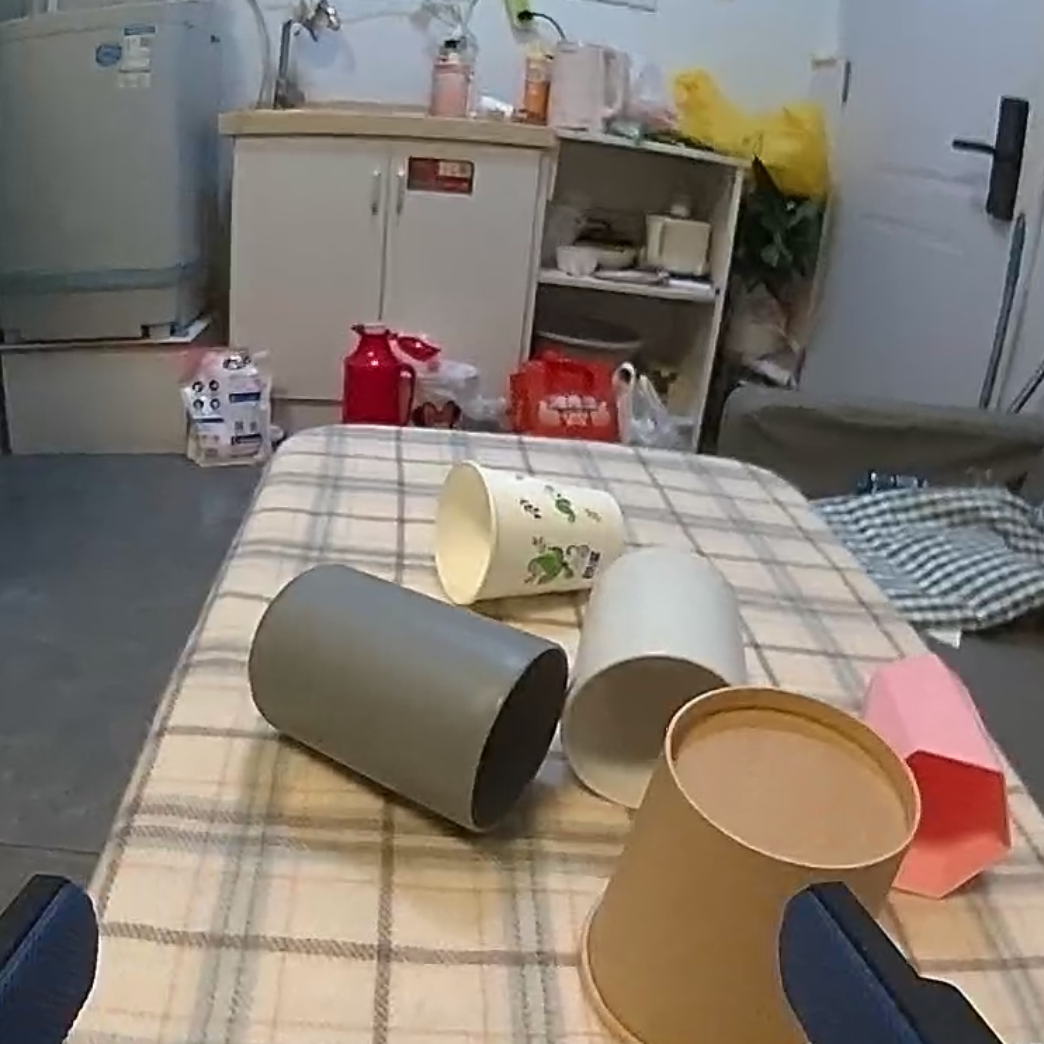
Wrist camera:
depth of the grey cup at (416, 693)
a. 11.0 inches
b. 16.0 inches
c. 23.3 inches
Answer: a. 11.0 inches
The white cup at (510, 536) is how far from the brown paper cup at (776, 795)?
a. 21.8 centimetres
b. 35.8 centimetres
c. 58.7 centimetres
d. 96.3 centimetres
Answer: a. 21.8 centimetres
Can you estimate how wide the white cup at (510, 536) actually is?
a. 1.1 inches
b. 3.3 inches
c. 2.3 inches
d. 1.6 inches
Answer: c. 2.3 inches
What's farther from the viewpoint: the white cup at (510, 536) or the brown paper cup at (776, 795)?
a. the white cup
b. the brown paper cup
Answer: a. the white cup
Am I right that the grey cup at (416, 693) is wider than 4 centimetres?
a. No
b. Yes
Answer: b. Yes
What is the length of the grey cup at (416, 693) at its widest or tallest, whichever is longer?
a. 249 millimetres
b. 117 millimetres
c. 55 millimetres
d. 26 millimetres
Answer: b. 117 millimetres
